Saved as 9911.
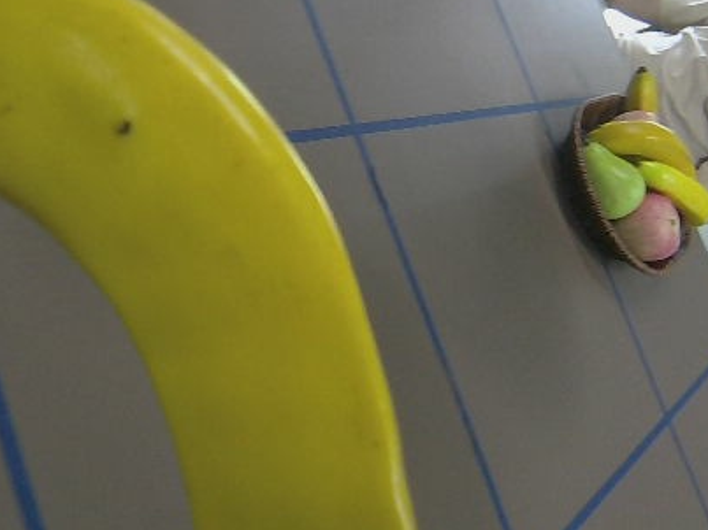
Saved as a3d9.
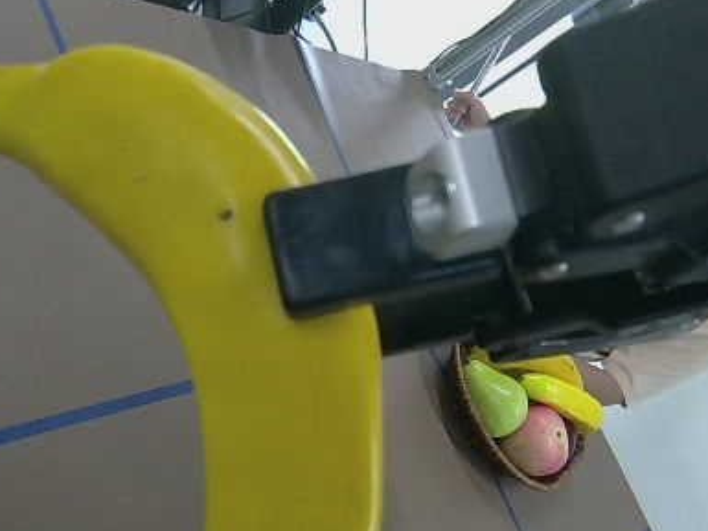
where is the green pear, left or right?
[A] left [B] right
B
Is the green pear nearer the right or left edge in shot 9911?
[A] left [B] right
B
